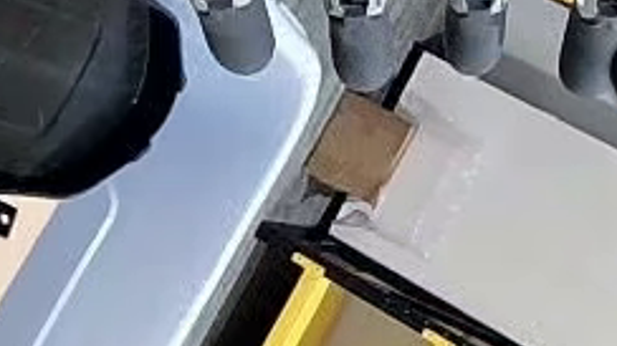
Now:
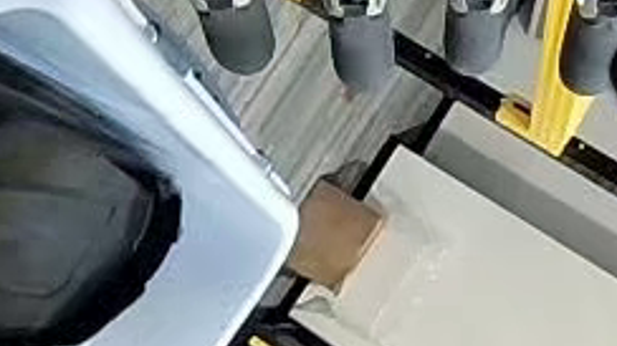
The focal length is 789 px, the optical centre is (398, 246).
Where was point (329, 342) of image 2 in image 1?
[371, 256]
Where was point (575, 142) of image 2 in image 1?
hidden
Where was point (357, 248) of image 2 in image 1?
[390, 158]
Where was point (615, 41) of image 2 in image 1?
on the gripper
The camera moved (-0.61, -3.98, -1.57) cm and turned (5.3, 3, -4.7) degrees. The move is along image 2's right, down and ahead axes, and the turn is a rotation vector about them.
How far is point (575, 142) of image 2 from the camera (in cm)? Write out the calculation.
Same point in image 1: hidden, so can't triangulate
Depth ≈ 83.3 cm
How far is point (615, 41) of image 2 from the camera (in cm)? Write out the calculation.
Same point in image 1: it moves with the camera, so can't triangulate
Depth ≈ 16.5 cm
